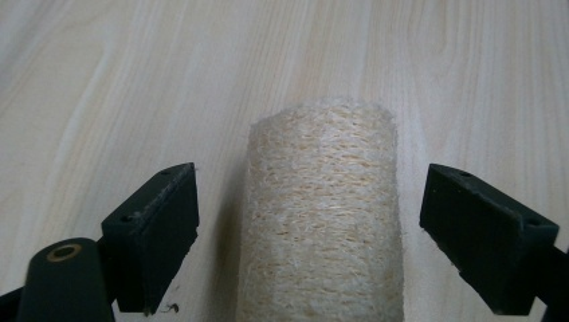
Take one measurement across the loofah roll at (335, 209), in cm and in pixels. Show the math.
Real span ≈ 4.2 cm
Opposite edges: (244, 209), (396, 210)
Apparent span = sqrt((396 - 244)^2 + (210 - 209)^2) = 152 px
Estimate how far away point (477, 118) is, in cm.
13.4
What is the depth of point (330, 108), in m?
0.08
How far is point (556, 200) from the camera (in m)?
0.12
